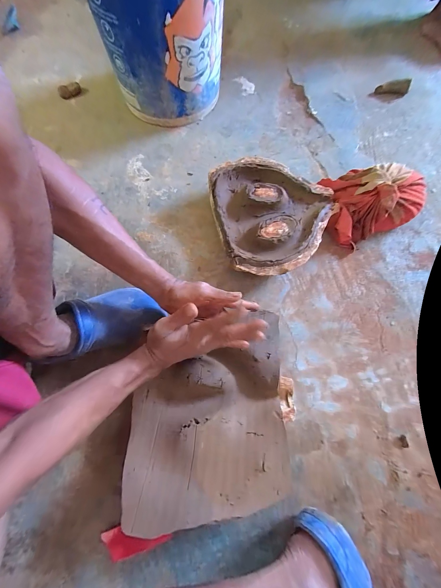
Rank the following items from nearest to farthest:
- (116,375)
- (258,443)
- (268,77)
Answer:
1. (116,375)
2. (258,443)
3. (268,77)

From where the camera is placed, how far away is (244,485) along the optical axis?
0.347m

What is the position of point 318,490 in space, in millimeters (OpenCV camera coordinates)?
(171, 344, 406)

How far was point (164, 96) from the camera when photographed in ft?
1.818

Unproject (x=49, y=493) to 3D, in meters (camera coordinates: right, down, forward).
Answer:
(-0.293, 0.341, 0.398)

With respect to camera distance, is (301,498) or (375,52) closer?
(301,498)

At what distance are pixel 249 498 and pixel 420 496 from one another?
12.22 inches

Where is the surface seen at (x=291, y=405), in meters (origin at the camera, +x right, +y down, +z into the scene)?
(0.124, 0.195, 0.407)

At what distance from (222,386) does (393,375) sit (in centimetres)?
34.2

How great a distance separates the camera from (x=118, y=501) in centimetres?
39.5

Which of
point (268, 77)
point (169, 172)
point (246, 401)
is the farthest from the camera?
point (268, 77)

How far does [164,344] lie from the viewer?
34.2cm

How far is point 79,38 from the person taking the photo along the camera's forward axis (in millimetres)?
731

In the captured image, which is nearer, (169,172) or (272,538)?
(272,538)

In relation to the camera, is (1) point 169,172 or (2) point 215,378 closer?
(2) point 215,378

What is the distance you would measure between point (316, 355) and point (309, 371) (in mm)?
36

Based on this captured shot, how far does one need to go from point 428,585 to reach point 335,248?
0.596m

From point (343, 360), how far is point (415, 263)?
0.913 feet

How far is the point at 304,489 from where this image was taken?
1.333 ft

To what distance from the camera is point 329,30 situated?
697 millimetres

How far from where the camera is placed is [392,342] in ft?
1.562

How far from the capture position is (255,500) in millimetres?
345

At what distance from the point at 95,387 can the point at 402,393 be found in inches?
21.32
